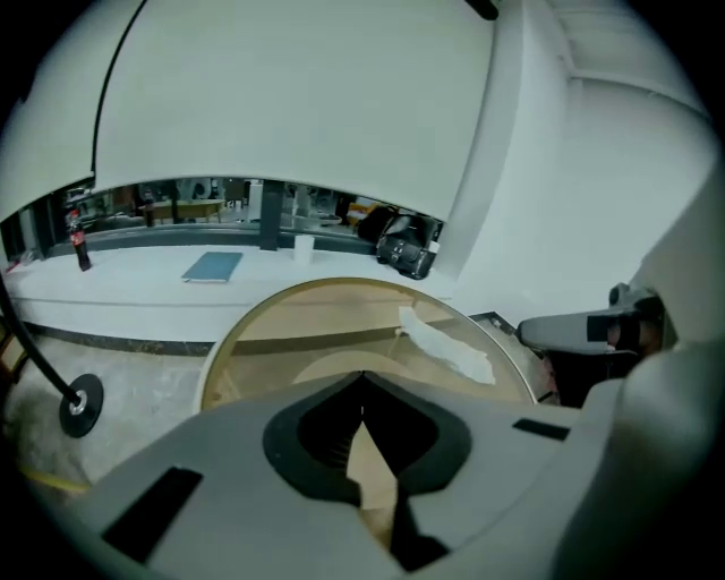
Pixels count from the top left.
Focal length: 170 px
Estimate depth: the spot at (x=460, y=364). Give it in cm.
28 centimeters
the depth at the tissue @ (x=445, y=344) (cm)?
32 centimeters
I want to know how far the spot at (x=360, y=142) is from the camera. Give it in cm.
53 centimeters
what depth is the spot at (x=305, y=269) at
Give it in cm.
62 centimeters
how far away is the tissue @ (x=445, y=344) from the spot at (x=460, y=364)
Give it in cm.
5 centimeters
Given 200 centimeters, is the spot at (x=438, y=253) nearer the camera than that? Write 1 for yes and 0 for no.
1
